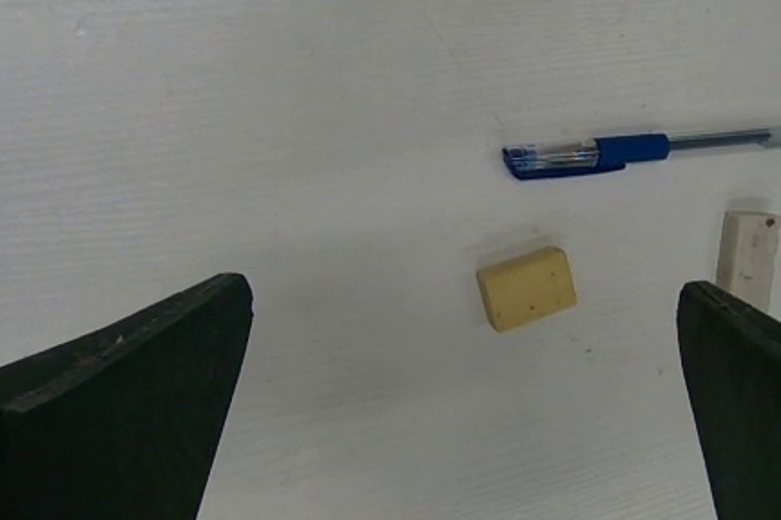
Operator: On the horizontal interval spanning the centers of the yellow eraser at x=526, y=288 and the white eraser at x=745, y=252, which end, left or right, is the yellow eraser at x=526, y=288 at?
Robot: Left
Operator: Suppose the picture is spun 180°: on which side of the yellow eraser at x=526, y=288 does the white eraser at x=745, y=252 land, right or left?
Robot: Left
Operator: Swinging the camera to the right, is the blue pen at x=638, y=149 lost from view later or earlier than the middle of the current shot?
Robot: Later
